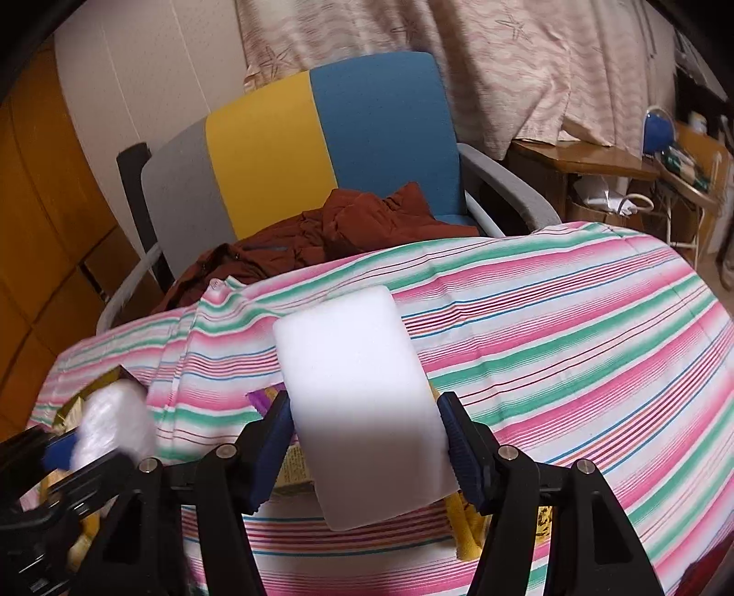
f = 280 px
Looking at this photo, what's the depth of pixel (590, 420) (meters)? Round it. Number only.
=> 0.16
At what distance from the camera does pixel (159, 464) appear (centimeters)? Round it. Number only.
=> 6
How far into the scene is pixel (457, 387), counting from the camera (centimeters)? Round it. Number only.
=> 22
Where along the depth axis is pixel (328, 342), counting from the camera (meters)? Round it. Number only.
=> 0.12
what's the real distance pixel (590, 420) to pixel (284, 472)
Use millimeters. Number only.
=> 242
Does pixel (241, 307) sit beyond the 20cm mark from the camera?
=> Yes
